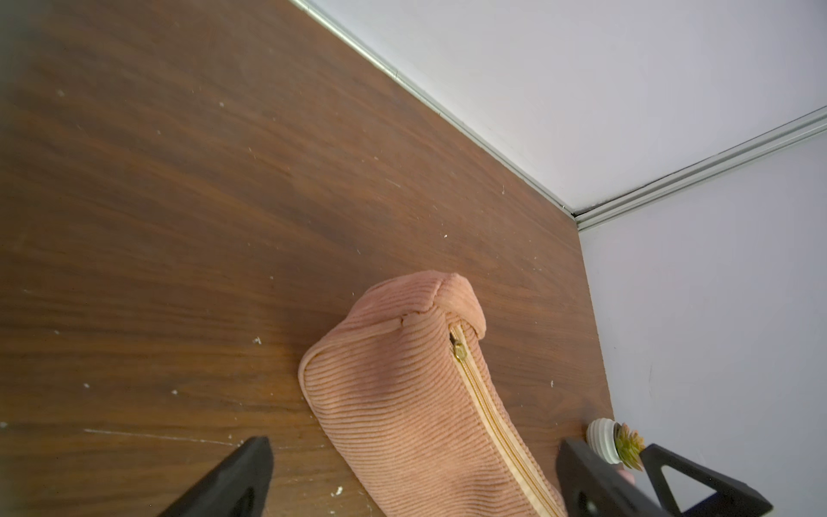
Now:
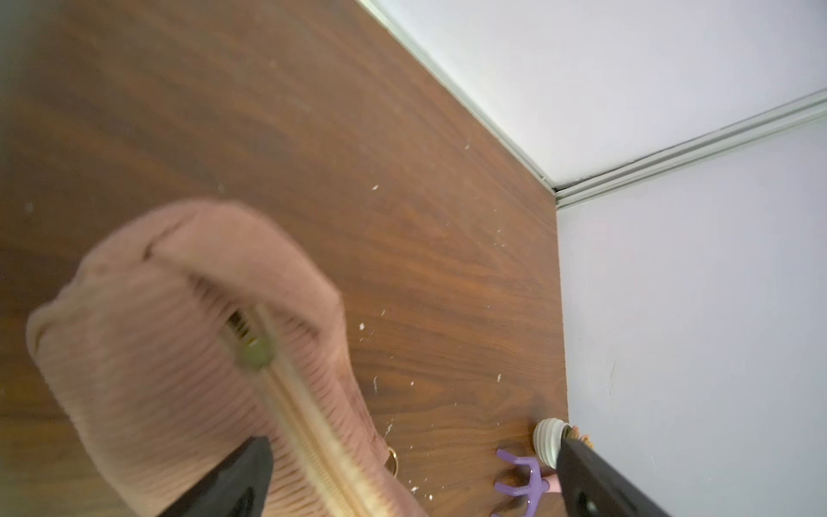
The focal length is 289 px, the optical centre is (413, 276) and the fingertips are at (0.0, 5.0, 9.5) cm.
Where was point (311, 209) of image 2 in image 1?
[410, 258]
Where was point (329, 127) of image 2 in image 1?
[413, 196]
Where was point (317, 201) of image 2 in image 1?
[412, 252]
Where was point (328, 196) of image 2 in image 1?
[418, 247]
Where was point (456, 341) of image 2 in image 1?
[515, 353]
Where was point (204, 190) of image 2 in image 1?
[351, 254]
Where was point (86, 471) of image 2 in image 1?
[315, 446]
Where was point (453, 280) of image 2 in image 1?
[507, 302]
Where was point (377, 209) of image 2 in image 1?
[449, 252]
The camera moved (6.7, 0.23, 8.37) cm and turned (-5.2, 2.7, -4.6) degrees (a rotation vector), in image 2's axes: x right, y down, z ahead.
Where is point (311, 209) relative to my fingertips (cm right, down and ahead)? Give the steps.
In image 1: (410, 258)
Lens distortion: small
Corrected for the turn = (410, 258) rotated by (5.2, -2.7, 4.6) degrees = (399, 231)
Shift in x = 399 - 311 = 88 px
Pixels from centre = 399 - 413 = -14 px
Depth = (focal length * move right - pixels from centre * move ahead) / shift = (289 * 6.7 - (-14) * 8.37) / 88 = (1936.3 - (-117.18)) / 88 = 2053.48 / 88 = 23.3 cm
Right of the camera ~ -8.3 cm
Down from the camera ~ -5.1 cm
From the fingertips = (right, down, depth) - fingertips = (-8.3, -5.1, 23.3) - (0.0, 5.0, 9.5) = (-8.3, -10.1, 13.8) cm
Between the fingers? no
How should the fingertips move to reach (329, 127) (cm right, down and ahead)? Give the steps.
In image 1: (413, 196)
Lens distortion: small
Corrected for the turn = (413, 196) rotated by (5.2, -2.7, 4.6) degrees = (407, 167)
Shift in x = 407 - 329 = 78 px
Pixels from centre = 407 - 413 = -6 px
Depth = (focal length * move right - pixels from centre * move ahead) / shift = (289 * 6.7 - (-6) * 8.37) / 78 = (1936.3 - (-50.22)) / 78 = 1986.52 / 78 = 25.5 cm
Right of the camera ~ -7.4 cm
Down from the camera ~ -12.3 cm
From the fingertips = (right, down, depth) - fingertips = (-7.4, -12.3, 25.5) - (0.0, 5.0, 9.5) = (-7.4, -17.3, 16.0) cm
Between the fingers? no
